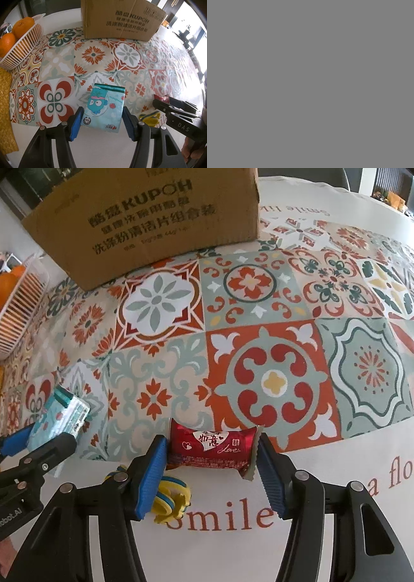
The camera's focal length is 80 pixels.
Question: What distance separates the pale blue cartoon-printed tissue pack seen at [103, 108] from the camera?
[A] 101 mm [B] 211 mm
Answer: A

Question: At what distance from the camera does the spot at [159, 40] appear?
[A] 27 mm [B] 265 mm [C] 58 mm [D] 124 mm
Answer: B

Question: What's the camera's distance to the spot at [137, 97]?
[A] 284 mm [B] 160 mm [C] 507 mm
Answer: B

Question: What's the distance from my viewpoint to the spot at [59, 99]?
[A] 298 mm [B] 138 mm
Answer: B

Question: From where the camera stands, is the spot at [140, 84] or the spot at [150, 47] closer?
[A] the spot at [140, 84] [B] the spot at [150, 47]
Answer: A

